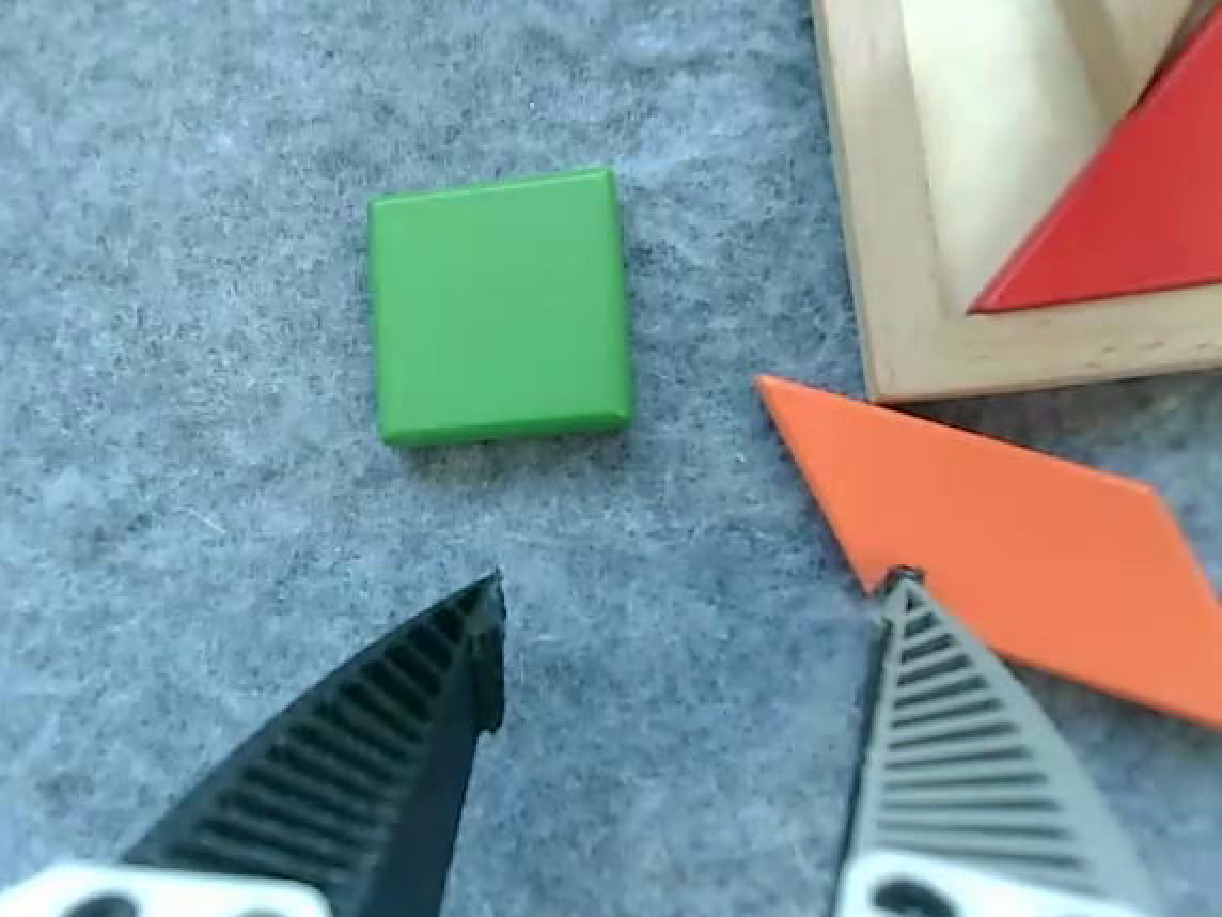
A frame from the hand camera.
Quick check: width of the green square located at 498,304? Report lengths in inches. 1.4 inches
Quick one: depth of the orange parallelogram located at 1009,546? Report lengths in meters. 0.117 meters
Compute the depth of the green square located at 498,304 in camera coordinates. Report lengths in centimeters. 12.9 centimeters
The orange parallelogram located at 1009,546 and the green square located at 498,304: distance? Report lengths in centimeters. 7.1 centimeters
